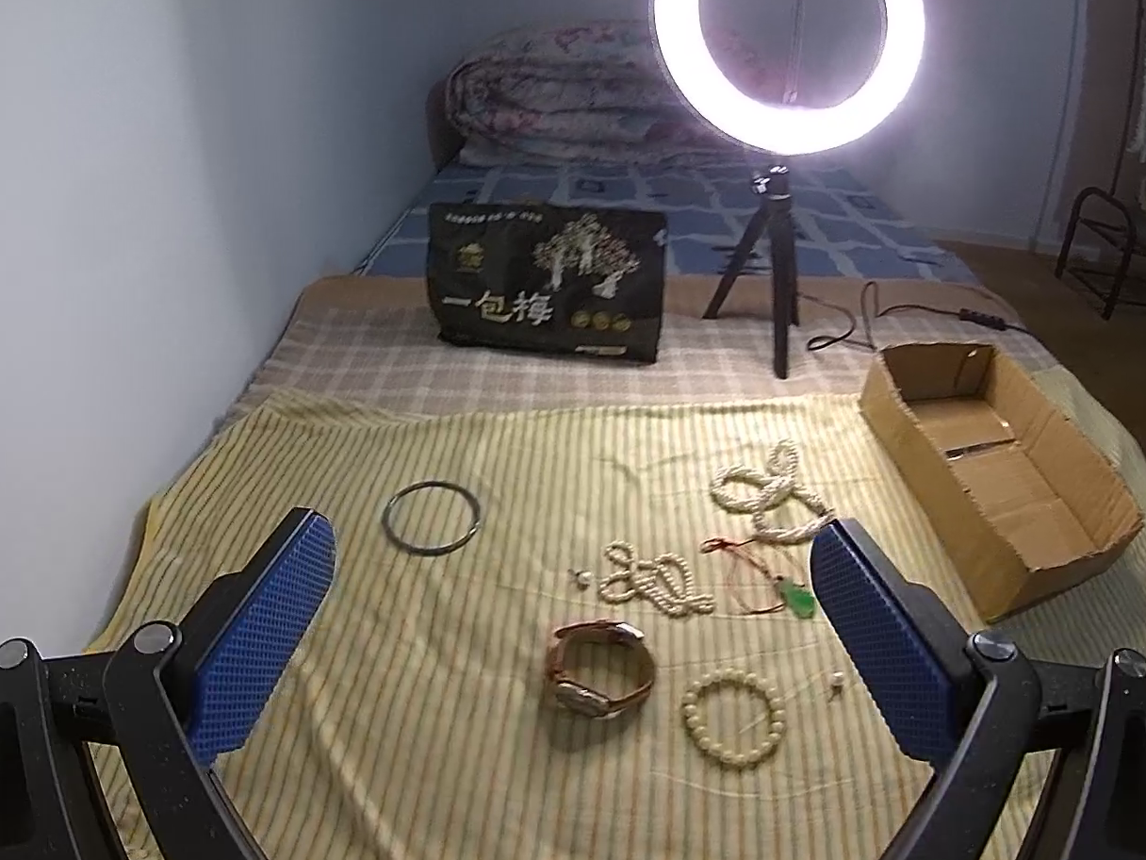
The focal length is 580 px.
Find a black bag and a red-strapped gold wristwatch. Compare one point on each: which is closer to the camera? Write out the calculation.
Black bag: at (540, 278), depth ≈ 55.3 cm
Red-strapped gold wristwatch: at (571, 691), depth ≈ 27.6 cm
Comparison: 27.6 < 55.3
Closer to the camera: red-strapped gold wristwatch
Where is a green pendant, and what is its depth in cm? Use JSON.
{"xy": [796, 603], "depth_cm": 32.8}
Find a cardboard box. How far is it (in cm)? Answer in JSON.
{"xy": [1026, 504], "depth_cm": 36.6}
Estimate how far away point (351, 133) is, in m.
0.777
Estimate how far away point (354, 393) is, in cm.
52.6
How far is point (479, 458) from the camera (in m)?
0.453
